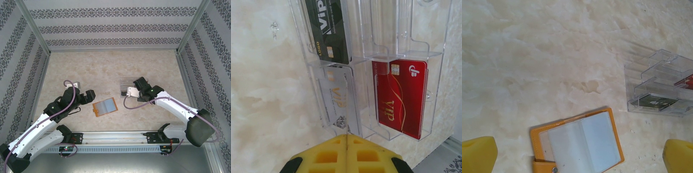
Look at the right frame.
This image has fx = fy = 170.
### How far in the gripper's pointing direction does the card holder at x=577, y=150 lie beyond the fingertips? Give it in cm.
12.8cm

